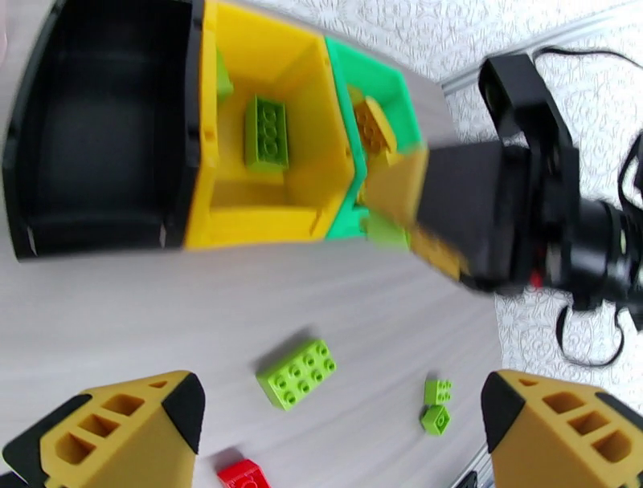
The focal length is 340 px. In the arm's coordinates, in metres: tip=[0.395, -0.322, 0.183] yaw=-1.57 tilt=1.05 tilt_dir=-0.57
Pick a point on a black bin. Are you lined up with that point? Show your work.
Black bin: at (96, 128)
Spot straight below the gripper: (170, 365)
Offset right in the picture: about -0.092 m
Offset up in the picture: about 0.155 m
Picture right, in the arm's axes = (cos(yaw), sin(yaw)) = (cos(-1.57), sin(-1.57)) = (0.001, -1.000)
Picture up, in the arm's axes = (-sin(yaw), cos(yaw)) = (1.000, 0.001)
Move = offset right * picture right + offset up * picture up = -0.092 * (0.001, -1.000) + 0.155 * (1.000, 0.001) = (0.155, 0.092) m
Goal = tip + move = (0.395, -0.322) + (0.155, 0.092) = (0.550, -0.230) m
Length of the move = sqrt(0.155^2 + 0.092^2) = 0.180 m
Lined up (within 0.02 m)? 0.180 >= 0.02, so no
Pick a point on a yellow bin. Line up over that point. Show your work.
Yellow bin: at (272, 81)
Spot straight below the gripper: (170, 365)
Offset right in the picture: about 0.048 m
Offset up in the picture: about 0.261 m
Picture right, in the arm's axes = (cos(yaw), sin(yaw)) = (cos(-1.57), sin(-1.57)) = (0.001, -1.000)
Picture up, in the arm's axes = (-sin(yaw), cos(yaw)) = (1.000, 0.001)
Move = offset right * picture right + offset up * picture up = 0.048 * (0.001, -1.000) + 0.261 * (1.000, 0.001) = (0.261, -0.048) m
Goal = tip + move = (0.395, -0.322) + (0.261, -0.048) = (0.656, -0.370) m
Length of the move = sqrt(0.261^2 + (-0.048)^2) = 0.265 m
Already lined up (within 0.02 m)? 0.265 >= 0.02, so no
